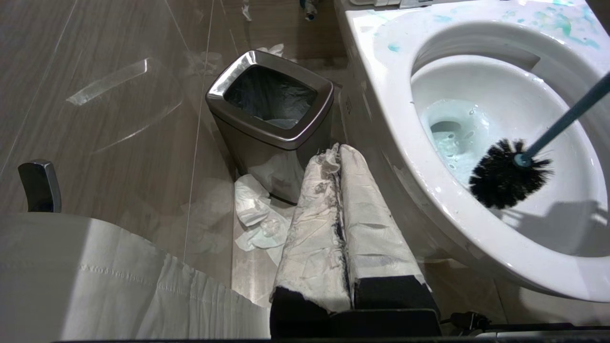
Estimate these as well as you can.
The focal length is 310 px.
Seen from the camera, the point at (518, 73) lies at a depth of 20 in.
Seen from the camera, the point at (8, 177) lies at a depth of 9 in.
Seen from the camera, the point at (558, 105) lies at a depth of 19 in.
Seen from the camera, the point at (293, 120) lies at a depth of 28 in.
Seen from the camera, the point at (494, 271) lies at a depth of 14 in.
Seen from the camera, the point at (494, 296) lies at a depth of 28 in.
